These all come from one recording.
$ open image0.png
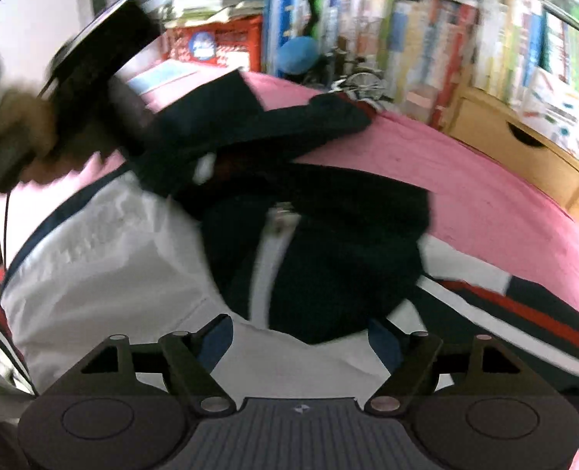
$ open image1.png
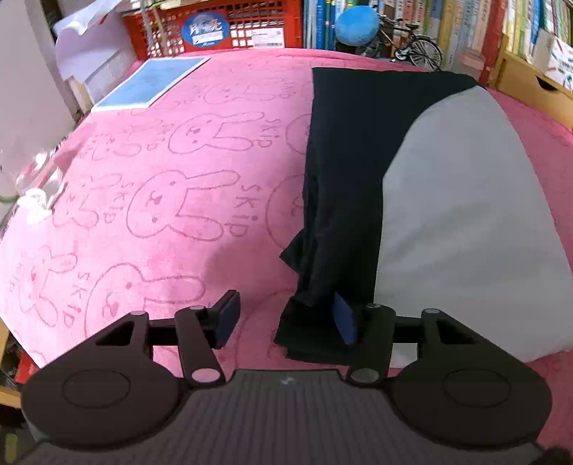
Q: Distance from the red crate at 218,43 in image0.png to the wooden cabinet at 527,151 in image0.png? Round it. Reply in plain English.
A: Roughly 61 centimetres in a straight line.
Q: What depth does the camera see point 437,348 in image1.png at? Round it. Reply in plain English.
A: Around 6 centimetres.
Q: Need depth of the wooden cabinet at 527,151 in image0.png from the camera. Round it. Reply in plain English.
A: It's roughly 32 centimetres from the lens.
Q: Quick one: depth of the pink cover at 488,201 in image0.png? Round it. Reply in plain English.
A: It's roughly 31 centimetres from the lens.
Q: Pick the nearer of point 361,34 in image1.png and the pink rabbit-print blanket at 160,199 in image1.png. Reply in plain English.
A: The pink rabbit-print blanket at 160,199 in image1.png, I think.
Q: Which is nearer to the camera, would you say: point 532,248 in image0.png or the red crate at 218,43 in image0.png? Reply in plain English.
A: Point 532,248 in image0.png is in front.
